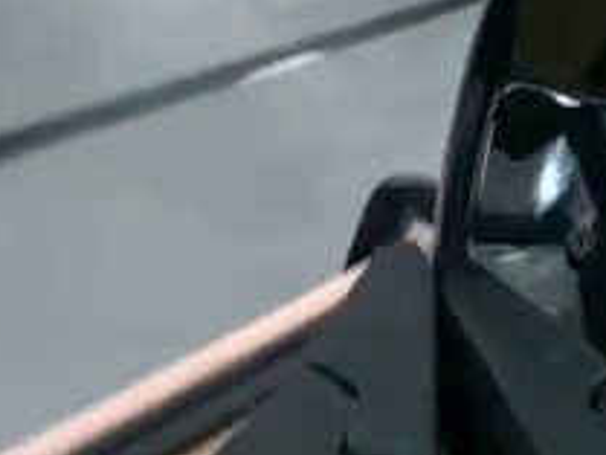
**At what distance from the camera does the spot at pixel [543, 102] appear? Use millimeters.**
125mm.

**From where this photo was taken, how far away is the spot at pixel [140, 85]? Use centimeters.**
203.2cm.

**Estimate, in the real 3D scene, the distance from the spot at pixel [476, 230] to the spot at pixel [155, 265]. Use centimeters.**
155.1cm.

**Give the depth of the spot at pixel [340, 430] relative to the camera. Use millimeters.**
67mm.

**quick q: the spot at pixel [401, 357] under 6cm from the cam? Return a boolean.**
False

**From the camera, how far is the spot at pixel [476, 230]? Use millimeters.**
122mm.

